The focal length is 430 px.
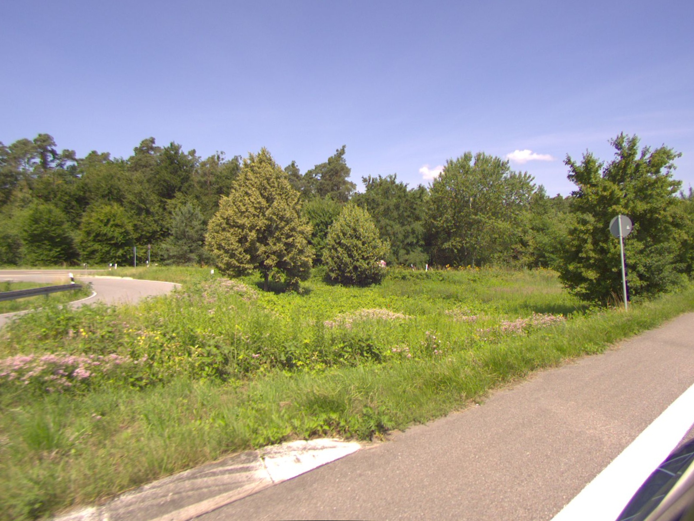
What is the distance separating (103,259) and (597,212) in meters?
53.5

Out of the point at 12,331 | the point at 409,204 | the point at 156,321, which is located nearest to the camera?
the point at 12,331

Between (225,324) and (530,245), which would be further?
(530,245)

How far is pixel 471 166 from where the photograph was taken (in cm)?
5600

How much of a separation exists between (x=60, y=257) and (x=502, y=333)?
61354mm

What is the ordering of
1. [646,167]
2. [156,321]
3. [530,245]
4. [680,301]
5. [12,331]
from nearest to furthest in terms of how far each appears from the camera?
1. [12,331]
2. [156,321]
3. [680,301]
4. [646,167]
5. [530,245]

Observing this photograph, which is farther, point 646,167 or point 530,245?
point 530,245

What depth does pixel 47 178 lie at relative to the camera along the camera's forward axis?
7279 centimetres

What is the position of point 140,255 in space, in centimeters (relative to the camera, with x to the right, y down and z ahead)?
(-3015, -71, 6136)

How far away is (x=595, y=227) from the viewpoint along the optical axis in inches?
686

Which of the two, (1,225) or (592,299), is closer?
(592,299)

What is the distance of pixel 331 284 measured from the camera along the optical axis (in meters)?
37.7

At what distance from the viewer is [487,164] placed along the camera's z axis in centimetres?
5814

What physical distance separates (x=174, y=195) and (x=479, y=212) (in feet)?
149

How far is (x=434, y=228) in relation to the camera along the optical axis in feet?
181

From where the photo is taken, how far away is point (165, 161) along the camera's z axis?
6984 centimetres

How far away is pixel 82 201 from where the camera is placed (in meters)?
62.3

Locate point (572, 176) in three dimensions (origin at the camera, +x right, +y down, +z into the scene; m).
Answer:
(9.73, -3.50, 19.19)

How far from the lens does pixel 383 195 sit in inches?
2226

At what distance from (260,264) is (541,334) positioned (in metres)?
24.1

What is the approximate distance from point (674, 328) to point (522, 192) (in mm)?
44136

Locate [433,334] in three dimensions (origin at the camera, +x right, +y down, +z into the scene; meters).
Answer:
(2.99, 2.45, 15.07)

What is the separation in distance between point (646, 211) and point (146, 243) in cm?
6109
